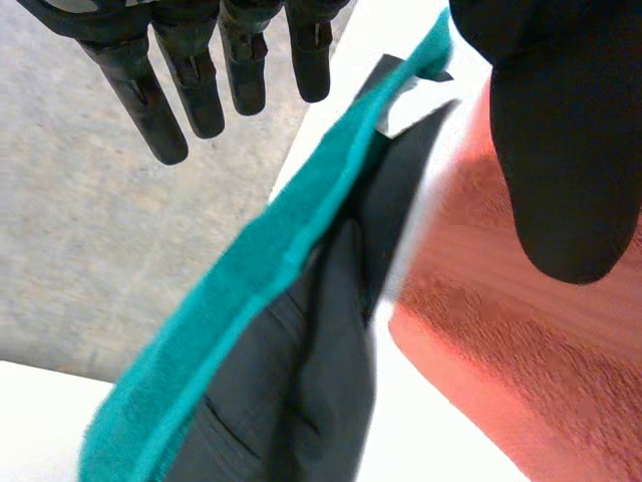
### What's the range from the camera to the spot at pixel (422, 178)?
(A) 3 inches (B) 2 inches (C) 10 inches (D) 6 inches
C

### What's the camera's distance to the green cloth at (252, 292)?
(A) 10 inches (B) 7 inches
A

### What's the camera depth reading for the spot at pixel (371, 259)?
(A) 5 inches (B) 9 inches (C) 3 inches (D) 18 inches
B

### What's the depth to the black garment at (311, 371)?
(A) 8 inches (B) 50 inches (C) 28 inches (D) 15 inches
A

### what is distance of the spot at pixel (81, 399) to the camera
(A) 30 inches (B) 20 inches (C) 46 inches (D) 13 inches
B

### The spot at pixel (23, 209) — depth?
(A) 19 inches (B) 41 inches
A

### Check if the spot at pixel (155, 339) is closer to camera than the spot at pixel (358, 278).
(A) Yes (B) No
B

